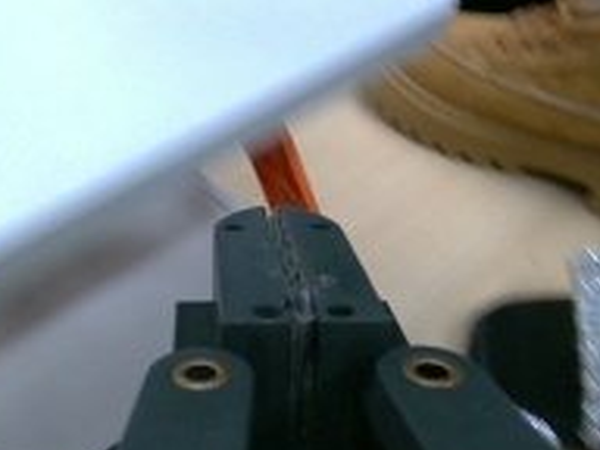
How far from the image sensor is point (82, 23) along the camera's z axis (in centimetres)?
20.1

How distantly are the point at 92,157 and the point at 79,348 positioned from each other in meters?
0.174

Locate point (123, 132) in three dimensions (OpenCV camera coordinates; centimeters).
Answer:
(-4.4, -2.3, 16.5)

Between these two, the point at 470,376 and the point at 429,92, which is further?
the point at 429,92

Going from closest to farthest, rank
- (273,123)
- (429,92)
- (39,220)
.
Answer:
(39,220) < (273,123) < (429,92)

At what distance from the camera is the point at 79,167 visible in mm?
153

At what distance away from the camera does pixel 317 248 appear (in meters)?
0.095

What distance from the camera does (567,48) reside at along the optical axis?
39.1cm

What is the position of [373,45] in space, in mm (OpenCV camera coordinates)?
(22, -55, 212)

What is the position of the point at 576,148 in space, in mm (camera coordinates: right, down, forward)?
(162, -46, 423)

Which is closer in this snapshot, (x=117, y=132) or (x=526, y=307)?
(x=117, y=132)

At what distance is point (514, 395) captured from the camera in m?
0.310

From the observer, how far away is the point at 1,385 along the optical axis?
0.284m

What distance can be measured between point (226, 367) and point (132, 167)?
0.097 m

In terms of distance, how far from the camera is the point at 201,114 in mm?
173

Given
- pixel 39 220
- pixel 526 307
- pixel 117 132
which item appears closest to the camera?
pixel 39 220

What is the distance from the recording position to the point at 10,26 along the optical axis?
195 millimetres

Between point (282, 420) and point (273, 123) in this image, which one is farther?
point (273, 123)

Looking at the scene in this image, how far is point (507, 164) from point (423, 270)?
0.114m

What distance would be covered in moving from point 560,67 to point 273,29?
0.798 feet

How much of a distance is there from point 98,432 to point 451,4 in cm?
21.4

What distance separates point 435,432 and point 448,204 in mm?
373

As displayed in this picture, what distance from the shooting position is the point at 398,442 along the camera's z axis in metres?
0.066
